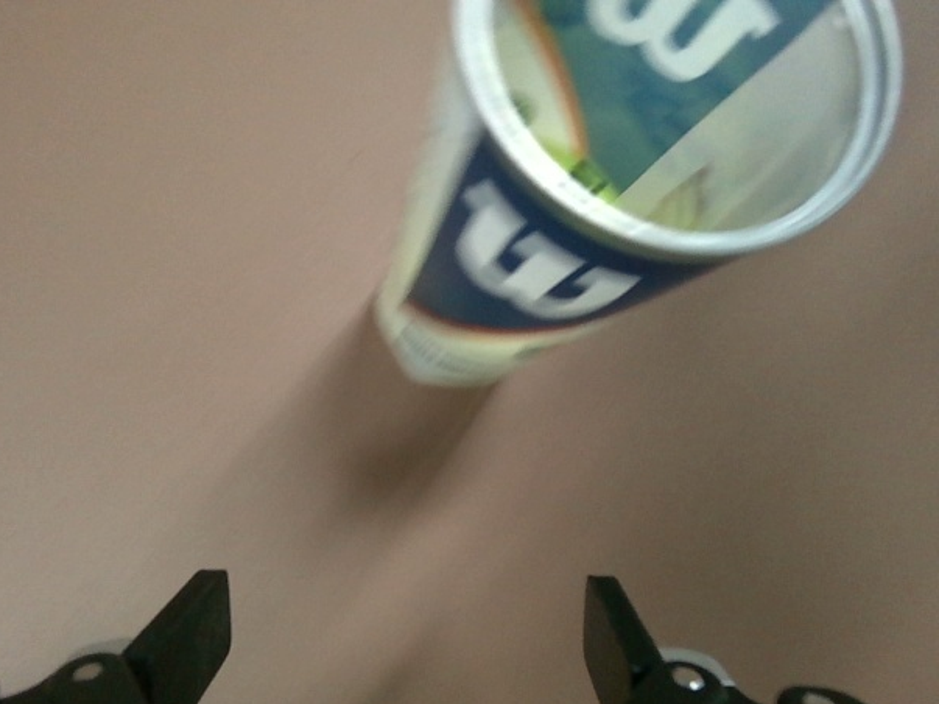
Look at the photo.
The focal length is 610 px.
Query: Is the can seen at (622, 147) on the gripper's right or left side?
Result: right
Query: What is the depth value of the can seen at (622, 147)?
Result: 0.165 m
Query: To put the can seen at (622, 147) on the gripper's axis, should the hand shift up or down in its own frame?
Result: up
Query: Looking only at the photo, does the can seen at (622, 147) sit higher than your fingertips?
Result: yes
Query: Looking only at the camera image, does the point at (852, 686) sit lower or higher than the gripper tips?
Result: lower
